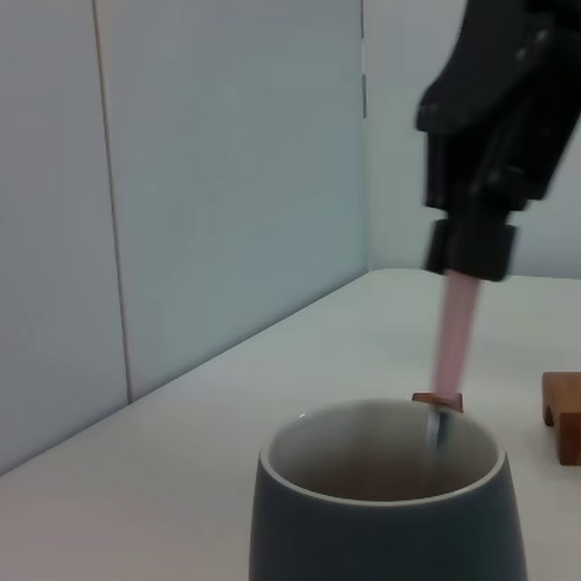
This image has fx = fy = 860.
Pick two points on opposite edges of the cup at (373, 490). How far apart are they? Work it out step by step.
True size: about 7.8 cm
Opposite edges: (256, 490), (512, 490)
Apparent size = 512 - 256 = 256 px
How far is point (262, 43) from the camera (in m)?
0.72
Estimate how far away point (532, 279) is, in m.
0.84
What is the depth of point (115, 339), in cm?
57.0
